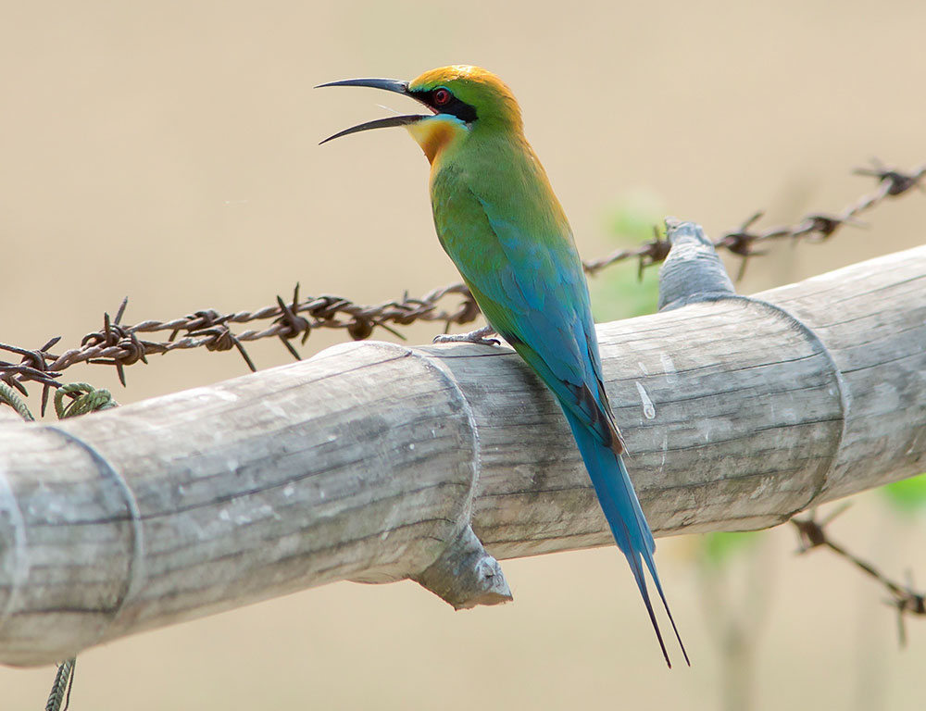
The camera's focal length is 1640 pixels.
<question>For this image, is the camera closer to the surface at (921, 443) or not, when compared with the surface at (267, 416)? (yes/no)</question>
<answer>no</answer>
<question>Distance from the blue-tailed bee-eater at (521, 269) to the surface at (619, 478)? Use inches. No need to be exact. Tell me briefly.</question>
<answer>About 5 inches.</answer>
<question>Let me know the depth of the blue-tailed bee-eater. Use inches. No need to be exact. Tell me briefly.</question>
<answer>About 24 inches.</answer>
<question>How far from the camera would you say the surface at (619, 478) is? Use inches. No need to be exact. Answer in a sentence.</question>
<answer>I'd say 20 inches.</answer>
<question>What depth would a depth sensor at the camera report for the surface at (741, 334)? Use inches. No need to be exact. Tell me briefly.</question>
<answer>22 inches or so.</answer>
